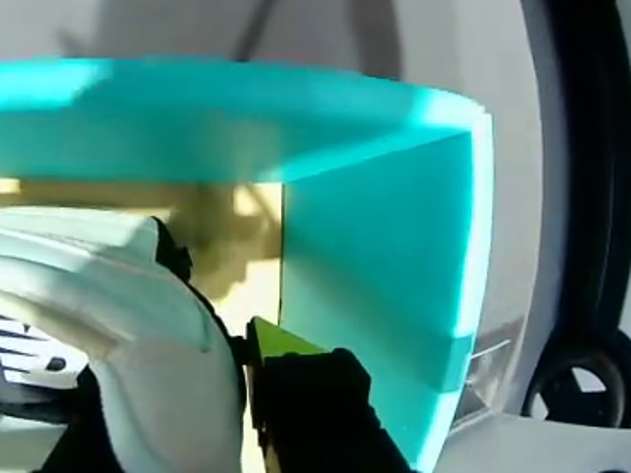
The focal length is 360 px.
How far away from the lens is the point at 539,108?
30.8 centimetres

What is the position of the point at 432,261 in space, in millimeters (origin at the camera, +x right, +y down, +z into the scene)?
(31, 7, 92)

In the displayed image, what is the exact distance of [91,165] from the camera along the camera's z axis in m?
0.110

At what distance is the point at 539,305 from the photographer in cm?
35.2

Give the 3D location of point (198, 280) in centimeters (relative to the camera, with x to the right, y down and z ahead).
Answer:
(-6.2, 2.5, 18.8)

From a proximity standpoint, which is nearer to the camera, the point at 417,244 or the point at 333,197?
the point at 417,244

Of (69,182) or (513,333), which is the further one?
(513,333)

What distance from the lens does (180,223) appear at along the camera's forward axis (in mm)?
179

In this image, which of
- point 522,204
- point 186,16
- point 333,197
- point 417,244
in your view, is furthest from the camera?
point 522,204

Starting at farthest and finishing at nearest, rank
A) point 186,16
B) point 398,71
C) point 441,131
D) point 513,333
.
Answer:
point 513,333
point 398,71
point 186,16
point 441,131

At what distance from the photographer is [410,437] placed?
0.098 meters

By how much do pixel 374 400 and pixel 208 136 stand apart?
0.101 metres

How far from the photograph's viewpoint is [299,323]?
0.600 ft

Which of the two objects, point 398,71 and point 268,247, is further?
point 398,71

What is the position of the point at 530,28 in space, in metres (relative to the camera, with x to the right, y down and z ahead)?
(0.249, -0.206, 0.296)

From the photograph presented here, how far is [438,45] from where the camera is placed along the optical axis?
0.789 ft

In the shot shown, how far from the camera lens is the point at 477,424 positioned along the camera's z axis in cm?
32.4

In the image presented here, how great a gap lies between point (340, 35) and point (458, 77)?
0.108 metres

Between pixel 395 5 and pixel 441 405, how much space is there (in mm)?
248

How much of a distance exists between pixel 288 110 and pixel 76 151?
0.223 ft

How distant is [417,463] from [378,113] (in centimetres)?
9.9

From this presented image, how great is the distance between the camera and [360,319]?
0.419ft

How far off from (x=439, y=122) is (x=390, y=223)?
43mm
